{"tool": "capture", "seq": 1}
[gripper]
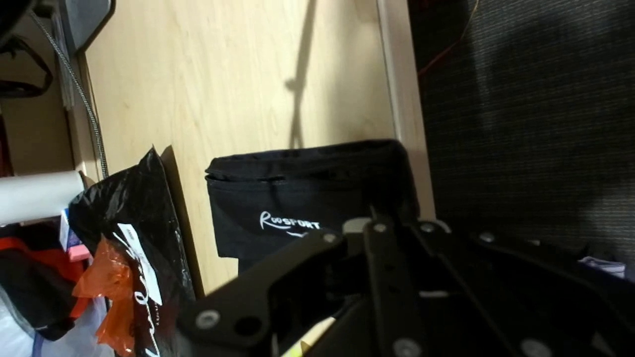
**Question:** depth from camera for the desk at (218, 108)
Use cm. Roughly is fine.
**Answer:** 30

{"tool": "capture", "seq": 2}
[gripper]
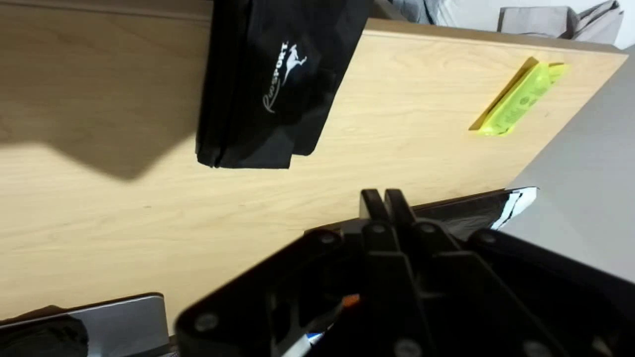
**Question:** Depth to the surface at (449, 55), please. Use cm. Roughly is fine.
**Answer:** 32

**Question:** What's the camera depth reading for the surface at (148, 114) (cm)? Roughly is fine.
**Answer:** 27

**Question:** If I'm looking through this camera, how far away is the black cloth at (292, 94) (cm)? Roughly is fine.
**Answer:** 27

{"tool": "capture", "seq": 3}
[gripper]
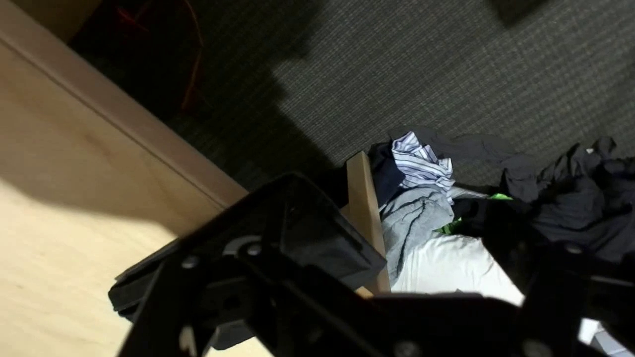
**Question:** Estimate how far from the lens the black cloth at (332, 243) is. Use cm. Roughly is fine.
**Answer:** 22

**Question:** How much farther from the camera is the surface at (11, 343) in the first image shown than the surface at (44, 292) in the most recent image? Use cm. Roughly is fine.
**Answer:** 24

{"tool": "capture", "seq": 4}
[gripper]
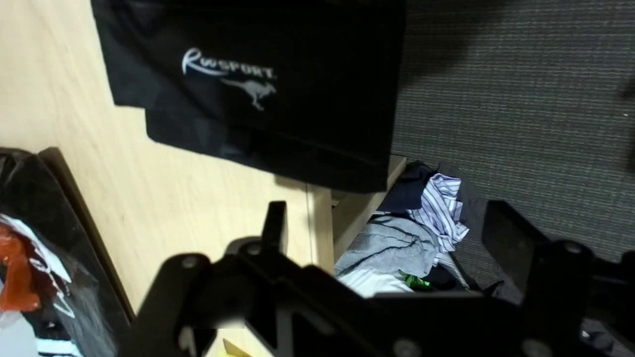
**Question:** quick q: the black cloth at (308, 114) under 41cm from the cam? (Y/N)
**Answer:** Y

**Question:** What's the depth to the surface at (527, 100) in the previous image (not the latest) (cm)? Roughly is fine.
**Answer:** 97

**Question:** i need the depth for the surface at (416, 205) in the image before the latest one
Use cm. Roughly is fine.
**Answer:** 99

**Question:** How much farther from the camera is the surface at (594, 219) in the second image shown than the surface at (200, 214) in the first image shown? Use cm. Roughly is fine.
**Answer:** 106

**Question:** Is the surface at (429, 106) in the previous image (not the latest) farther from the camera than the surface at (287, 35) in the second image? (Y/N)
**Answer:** Y

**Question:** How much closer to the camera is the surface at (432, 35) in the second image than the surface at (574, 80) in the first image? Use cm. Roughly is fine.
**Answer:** 45

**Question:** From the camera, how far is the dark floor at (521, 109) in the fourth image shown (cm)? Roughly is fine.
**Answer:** 82

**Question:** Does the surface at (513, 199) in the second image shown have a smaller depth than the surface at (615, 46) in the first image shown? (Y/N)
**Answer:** Y

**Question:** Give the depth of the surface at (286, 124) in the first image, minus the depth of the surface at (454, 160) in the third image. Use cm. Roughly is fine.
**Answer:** -84

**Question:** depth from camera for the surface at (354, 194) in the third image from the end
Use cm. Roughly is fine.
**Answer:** 44

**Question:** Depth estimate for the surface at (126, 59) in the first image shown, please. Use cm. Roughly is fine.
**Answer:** 43

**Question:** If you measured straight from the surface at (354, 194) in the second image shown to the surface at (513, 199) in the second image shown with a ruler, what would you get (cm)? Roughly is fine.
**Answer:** 30

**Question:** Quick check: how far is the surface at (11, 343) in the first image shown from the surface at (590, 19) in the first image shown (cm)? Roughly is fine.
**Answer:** 114

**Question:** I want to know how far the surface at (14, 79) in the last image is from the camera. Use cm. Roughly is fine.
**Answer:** 32

